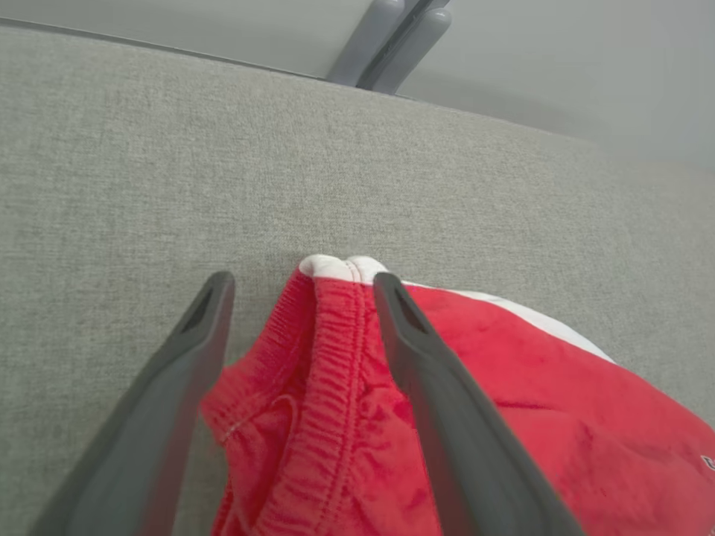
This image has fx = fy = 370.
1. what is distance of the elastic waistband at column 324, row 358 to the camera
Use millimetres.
roughly 124 mm
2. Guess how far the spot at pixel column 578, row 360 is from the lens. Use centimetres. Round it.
roughly 21 cm
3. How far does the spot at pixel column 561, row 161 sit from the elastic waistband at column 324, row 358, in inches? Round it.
roughly 10 in
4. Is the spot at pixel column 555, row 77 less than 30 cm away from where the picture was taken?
no
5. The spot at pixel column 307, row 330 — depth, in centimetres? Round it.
roughly 14 cm
